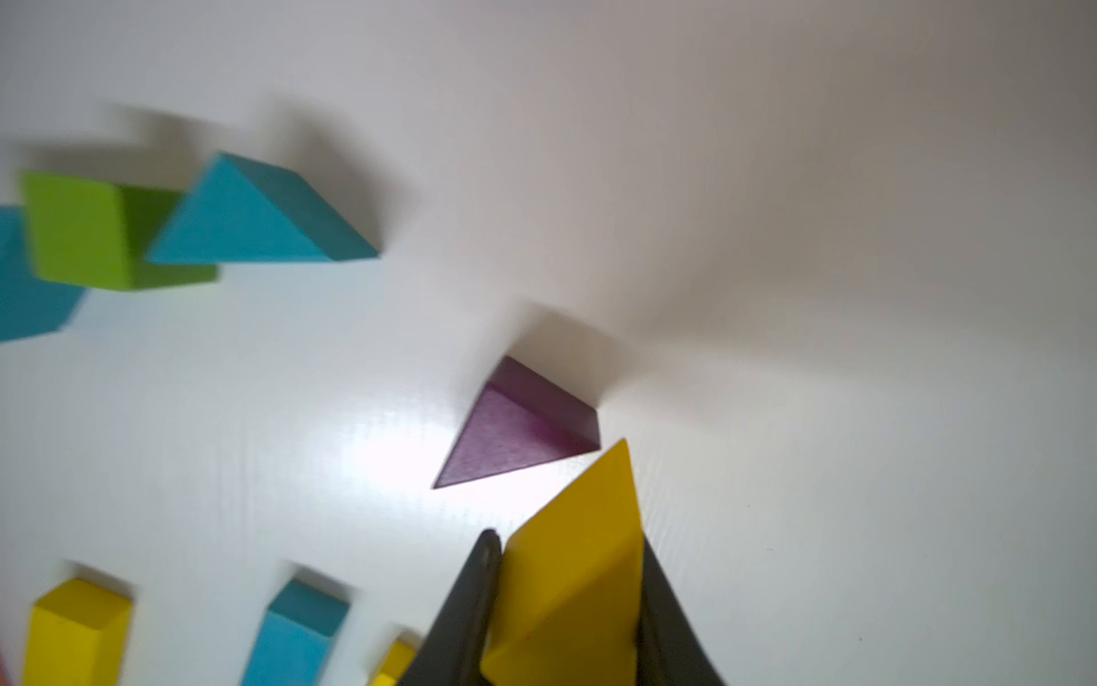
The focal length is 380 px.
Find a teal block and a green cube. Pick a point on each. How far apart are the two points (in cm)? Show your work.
Teal block: at (253, 212), depth ≈ 10.8 cm
Green cube: at (100, 248), depth ≈ 11.1 cm
Offset in the image plane ≈ 4.7 cm
Depth offset = 11.1 - 10.8 = 0.3 cm
Total distance = sqrt(offset in the image plane^2 + depth offset^2) = sqrt(4.7^2 + 0.3^2) = 4.7 cm
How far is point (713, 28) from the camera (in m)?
0.12
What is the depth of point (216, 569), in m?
0.16
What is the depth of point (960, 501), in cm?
15.1
